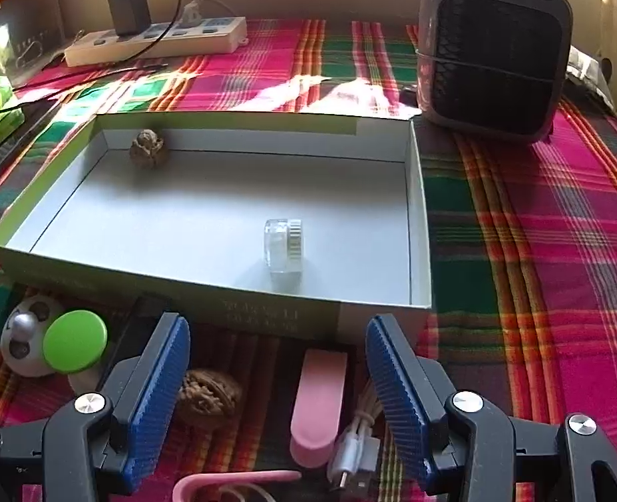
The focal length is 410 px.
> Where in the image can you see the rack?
no rack in view
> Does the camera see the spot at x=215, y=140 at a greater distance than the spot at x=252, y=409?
yes
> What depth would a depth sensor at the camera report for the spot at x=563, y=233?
0.233 m
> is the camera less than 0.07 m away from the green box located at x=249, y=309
no
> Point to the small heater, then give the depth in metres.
x=492, y=58, 0.246 m
